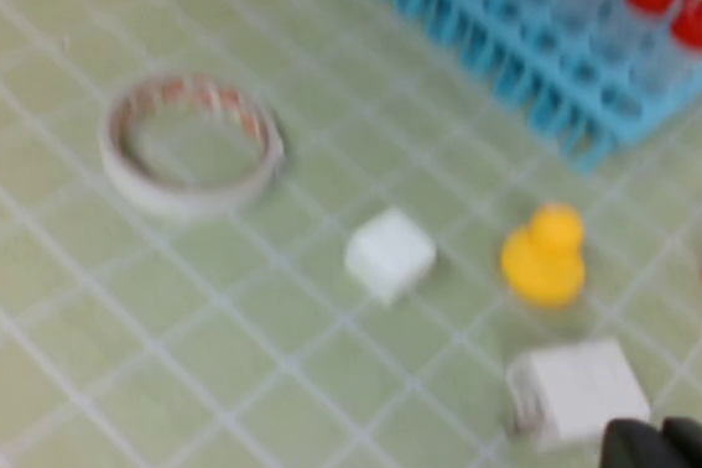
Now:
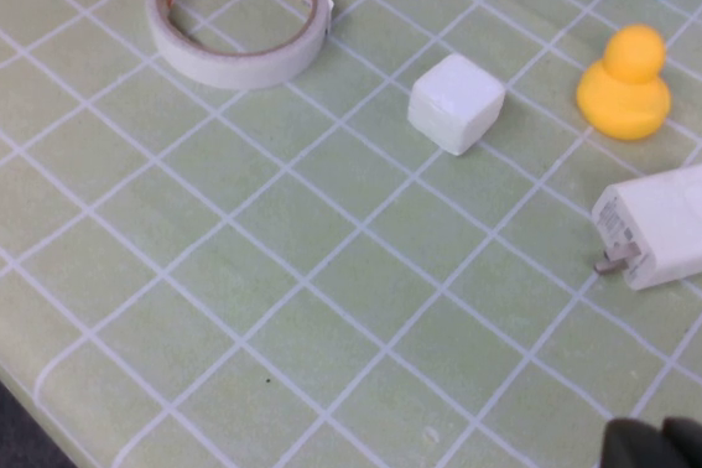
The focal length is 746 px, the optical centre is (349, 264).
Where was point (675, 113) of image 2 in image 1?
[587, 283]
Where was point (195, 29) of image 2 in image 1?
[146, 153]
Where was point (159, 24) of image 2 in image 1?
[110, 148]
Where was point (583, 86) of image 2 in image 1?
[508, 250]
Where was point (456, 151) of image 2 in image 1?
[387, 300]
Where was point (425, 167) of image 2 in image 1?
[356, 311]
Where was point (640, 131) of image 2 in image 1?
[555, 299]
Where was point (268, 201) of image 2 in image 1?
[198, 331]
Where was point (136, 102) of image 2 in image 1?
[79, 218]
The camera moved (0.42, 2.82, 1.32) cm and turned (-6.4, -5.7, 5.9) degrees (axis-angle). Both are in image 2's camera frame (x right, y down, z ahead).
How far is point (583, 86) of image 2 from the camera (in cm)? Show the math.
Same point in image 1: (508, 250)
Lens distortion: small
With the camera's turn undone = (508, 250) rotated by (6.4, 5.7, -5.9) degrees = (583, 144)
Shift in y = 144 - 86 = 58 px
Pixels from centre = 144 - 264 = -120 px
Depth = (focal length * move down - pixels from centre * move ahead) / shift = (746 * 2.82 - (-120) * 1.32) / 58 = (2103.72 - (-158.4)) / 58 = 2262.12 / 58 = 39.0 cm
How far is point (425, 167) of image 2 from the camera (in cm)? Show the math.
Same point in image 1: (356, 311)
Lens distortion: small
With the camera's turn undone = (356, 311) rotated by (6.4, 5.7, -5.9) degrees = (431, 223)
Shift in y = 223 - 167 = 56 px
Pixels from centre = 223 - 264 = -41 px
Depth = (focal length * move down - pixels from centre * move ahead) / shift = (746 * 2.82 - (-41) * 1.32) / 56 = (2103.72 - (-54.12)) / 56 = 2157.84 / 56 = 38.5 cm
